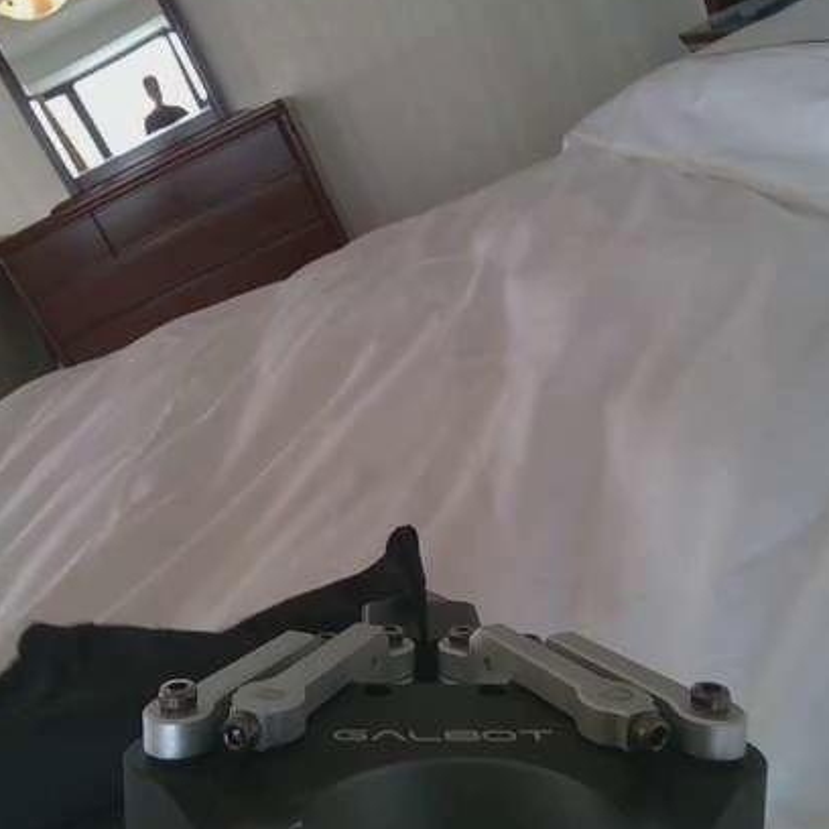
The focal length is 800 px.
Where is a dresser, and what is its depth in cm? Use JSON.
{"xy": [226, 212], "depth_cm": 270.5}
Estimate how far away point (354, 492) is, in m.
0.538
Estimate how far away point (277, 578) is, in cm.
48.4
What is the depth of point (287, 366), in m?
0.840
